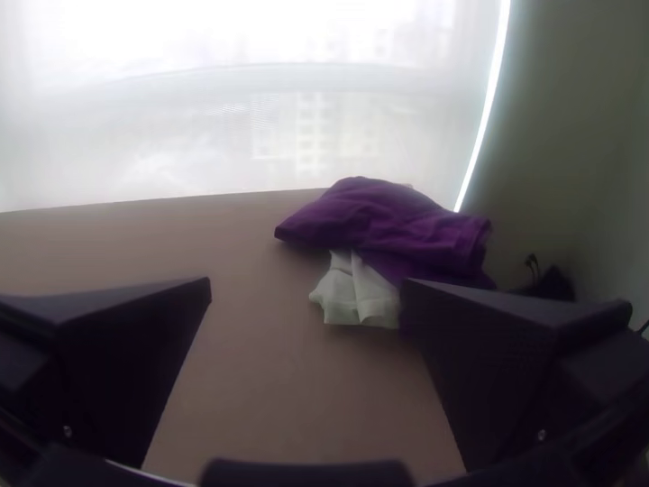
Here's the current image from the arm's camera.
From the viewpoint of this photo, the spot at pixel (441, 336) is 8.5cm away.
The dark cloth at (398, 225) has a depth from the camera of 36.6cm.
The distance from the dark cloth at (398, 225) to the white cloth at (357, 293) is 9.5cm.
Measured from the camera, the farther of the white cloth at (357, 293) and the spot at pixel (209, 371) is the white cloth at (357, 293).
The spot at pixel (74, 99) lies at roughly 48.0cm from the camera.
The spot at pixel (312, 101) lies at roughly 61.4cm from the camera.
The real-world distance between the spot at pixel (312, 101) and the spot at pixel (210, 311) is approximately 48.0cm.
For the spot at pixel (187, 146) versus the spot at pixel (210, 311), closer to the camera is the spot at pixel (210, 311).
